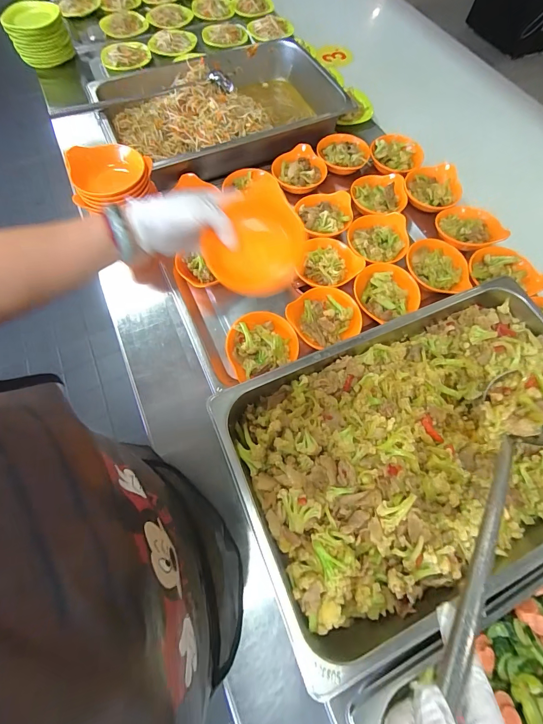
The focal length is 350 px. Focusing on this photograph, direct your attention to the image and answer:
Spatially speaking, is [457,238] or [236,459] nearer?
[236,459]

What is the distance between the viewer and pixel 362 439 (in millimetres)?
480

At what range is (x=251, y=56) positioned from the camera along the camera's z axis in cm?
74.5

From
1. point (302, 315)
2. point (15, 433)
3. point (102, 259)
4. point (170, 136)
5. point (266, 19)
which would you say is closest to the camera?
point (15, 433)

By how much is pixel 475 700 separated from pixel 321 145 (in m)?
0.846

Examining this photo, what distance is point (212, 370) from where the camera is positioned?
60.2 cm

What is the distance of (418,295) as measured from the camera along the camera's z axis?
60.9 cm

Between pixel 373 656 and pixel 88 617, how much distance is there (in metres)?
0.340

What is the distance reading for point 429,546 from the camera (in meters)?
0.441

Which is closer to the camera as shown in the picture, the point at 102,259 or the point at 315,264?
the point at 102,259

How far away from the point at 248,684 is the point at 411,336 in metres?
0.513

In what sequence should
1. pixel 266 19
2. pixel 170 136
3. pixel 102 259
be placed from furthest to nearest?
pixel 266 19, pixel 170 136, pixel 102 259

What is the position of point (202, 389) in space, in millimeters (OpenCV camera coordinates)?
(-117, 39, 600)

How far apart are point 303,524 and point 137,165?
0.588 m

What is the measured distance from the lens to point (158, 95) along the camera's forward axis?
2.191 ft

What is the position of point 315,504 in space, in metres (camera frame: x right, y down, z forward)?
(0.052, 0.164, 0.449)

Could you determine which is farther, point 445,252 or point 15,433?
point 445,252

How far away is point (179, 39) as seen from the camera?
2.722 ft

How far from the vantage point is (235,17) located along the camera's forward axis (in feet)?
2.857

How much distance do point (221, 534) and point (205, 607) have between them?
0.075 m

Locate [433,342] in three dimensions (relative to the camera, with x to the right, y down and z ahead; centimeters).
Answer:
(26.5, -3.9, 57.8)

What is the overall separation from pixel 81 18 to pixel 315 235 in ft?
3.273

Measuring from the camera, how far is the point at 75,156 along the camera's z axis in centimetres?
54.7
